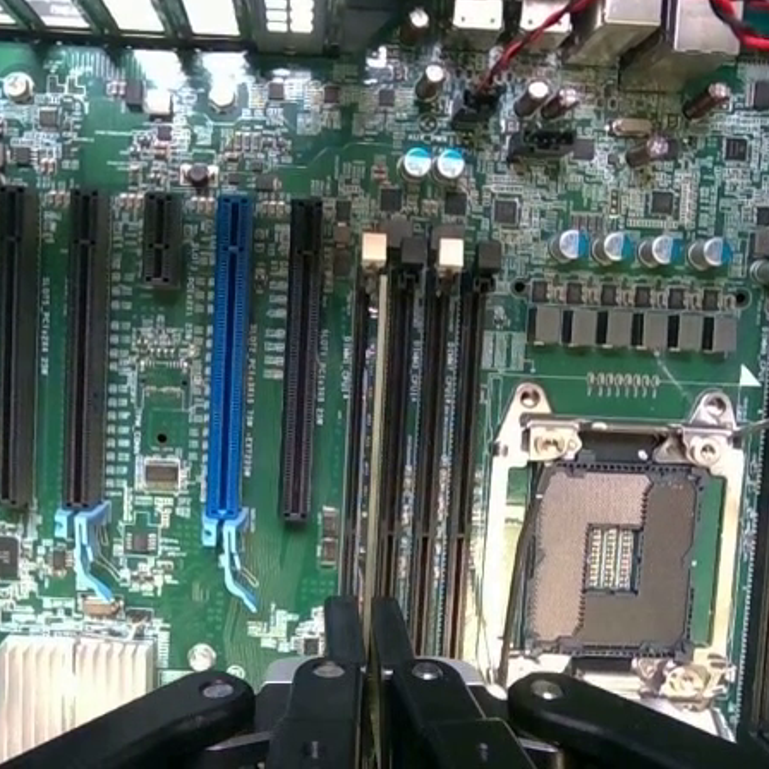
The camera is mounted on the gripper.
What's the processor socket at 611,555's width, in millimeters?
approx. 49 mm

